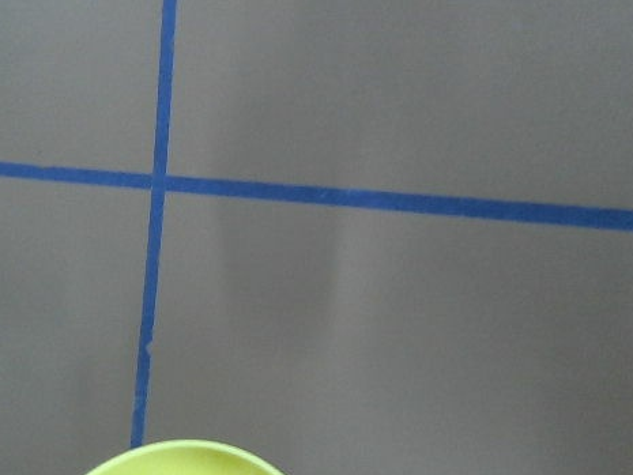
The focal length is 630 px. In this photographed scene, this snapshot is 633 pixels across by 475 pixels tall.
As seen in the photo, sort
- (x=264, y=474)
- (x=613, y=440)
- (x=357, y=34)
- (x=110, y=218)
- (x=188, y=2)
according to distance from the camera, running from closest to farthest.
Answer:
1. (x=264, y=474)
2. (x=613, y=440)
3. (x=357, y=34)
4. (x=188, y=2)
5. (x=110, y=218)

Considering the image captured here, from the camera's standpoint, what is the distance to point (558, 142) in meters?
0.31

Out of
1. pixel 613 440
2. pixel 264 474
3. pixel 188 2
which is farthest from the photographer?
pixel 188 2

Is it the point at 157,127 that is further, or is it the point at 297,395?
the point at 157,127

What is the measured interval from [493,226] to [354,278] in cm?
7.7

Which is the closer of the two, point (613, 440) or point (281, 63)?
point (613, 440)

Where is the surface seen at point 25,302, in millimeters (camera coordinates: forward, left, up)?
(424, 202, -46)

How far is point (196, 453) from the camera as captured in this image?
17.3cm

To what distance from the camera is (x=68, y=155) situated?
1.337 ft

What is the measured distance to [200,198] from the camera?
1.234 ft

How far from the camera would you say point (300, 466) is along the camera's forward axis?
0.36 meters

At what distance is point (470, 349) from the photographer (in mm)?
329

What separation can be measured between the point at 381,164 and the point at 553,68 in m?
0.09

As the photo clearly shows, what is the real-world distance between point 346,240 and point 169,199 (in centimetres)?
11.6

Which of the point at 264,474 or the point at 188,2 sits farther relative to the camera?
the point at 188,2

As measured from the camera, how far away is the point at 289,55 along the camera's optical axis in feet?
1.16

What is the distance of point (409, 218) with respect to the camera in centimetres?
33.6

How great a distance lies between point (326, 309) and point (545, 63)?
6.63 inches

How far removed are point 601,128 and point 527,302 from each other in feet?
0.29

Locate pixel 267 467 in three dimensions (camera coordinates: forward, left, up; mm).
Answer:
(169, 13, -62)

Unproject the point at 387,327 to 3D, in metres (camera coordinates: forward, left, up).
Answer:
(0.342, -0.038, -0.048)

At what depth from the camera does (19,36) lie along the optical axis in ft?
1.37

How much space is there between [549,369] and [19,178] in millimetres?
353
